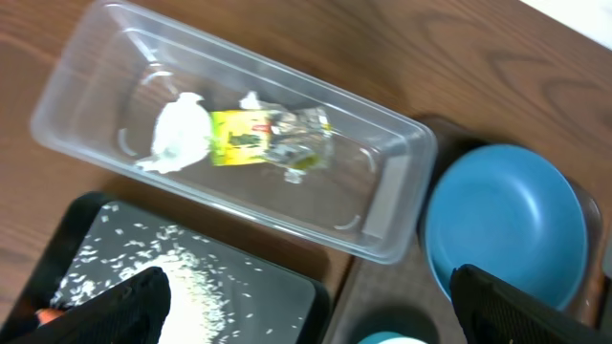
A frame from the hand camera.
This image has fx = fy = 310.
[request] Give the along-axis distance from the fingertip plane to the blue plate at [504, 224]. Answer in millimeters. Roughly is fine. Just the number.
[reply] 256
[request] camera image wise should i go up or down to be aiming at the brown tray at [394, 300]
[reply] down
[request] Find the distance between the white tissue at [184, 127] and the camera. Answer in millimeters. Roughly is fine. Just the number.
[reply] 309
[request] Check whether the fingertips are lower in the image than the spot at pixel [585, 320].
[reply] no
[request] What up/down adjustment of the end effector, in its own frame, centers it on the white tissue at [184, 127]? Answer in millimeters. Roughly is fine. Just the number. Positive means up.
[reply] -23
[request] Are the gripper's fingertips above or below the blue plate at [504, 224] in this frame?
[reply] below
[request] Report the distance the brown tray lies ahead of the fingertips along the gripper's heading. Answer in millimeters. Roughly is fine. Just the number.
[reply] 191
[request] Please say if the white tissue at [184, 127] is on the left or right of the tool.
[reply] left
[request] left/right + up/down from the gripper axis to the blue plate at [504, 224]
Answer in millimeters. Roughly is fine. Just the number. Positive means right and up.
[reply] [252, -161]
